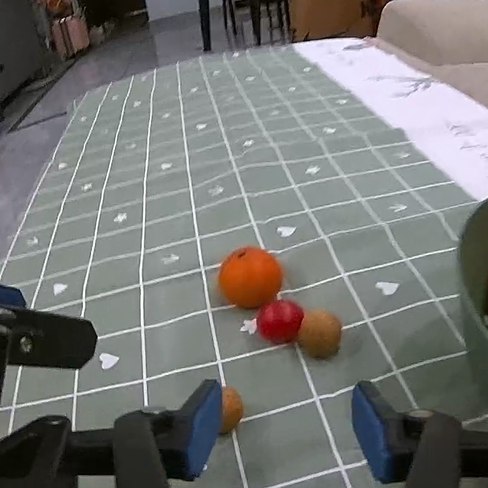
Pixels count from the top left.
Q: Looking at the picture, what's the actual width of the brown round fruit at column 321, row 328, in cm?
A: Roughly 2.4 centimeters.
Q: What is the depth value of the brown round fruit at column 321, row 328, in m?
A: It's about 0.269 meters away.
